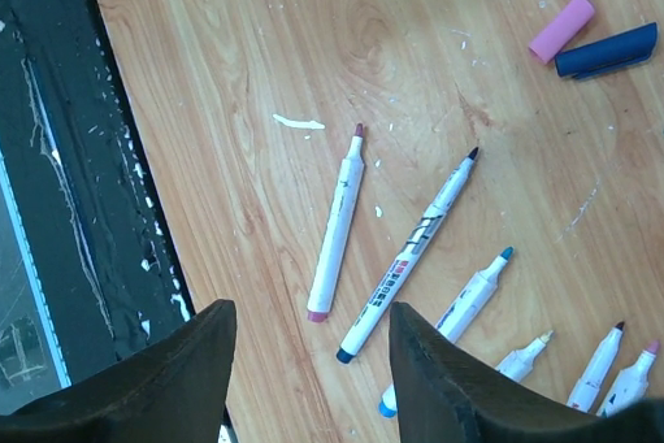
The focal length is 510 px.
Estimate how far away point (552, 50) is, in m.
0.235
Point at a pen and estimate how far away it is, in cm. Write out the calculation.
Position in the image: (430, 222)
Opposite edges: (341, 361), (477, 148)
Size in pixels = √((477 − 341)² + (361 − 148)²) = 253 px
Actual size ≈ 13.5 cm
Distance from the camera = focal length × actual size / size in pixels = 510 × 13.5 / 253 = 27.2 cm
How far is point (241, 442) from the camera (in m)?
0.319
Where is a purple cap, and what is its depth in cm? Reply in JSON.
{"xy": [577, 12], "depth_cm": 23.0}
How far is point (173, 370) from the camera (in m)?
0.094
